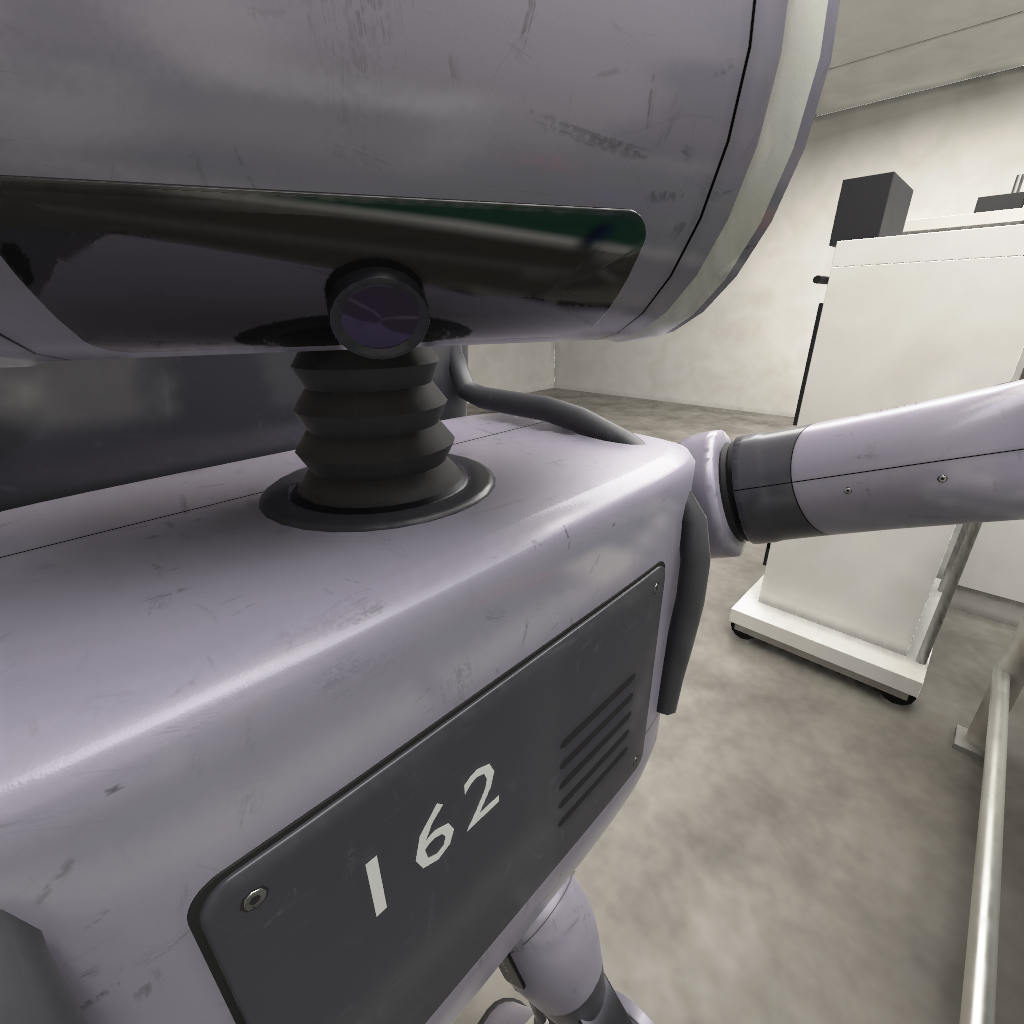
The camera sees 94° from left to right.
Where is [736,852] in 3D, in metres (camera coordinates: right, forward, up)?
(0.556, 1.180, -0.843)

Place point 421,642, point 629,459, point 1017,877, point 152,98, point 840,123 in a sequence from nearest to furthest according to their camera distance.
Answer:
point 152,98, point 421,642, point 629,459, point 1017,877, point 840,123

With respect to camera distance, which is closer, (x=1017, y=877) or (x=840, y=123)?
(x=1017, y=877)

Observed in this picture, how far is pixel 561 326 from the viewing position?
0.146 metres

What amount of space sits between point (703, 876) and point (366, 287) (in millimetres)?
1457

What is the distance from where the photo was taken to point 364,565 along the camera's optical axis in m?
0.148

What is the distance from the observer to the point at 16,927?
0.088m

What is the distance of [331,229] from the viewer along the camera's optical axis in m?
0.098

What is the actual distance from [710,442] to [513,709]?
258 mm

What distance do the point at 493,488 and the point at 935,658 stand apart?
2347mm

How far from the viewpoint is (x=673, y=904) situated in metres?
1.079

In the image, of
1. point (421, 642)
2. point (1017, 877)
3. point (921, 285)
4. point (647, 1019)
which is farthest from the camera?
point (921, 285)

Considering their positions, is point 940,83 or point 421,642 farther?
point 940,83

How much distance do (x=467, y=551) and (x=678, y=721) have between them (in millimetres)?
1648

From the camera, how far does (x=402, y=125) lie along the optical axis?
90 millimetres

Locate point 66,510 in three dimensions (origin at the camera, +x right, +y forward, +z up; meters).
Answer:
(-0.181, 0.193, 0.001)

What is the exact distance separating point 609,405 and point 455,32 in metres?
6.835

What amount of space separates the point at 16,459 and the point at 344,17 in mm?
238

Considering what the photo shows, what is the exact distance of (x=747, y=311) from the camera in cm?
576.9

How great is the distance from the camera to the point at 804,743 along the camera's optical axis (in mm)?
1470

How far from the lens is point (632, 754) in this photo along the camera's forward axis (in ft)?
0.951

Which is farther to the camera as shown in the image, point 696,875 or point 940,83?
point 940,83

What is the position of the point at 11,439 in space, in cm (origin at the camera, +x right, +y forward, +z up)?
(-21.7, 20.7, 3.1)
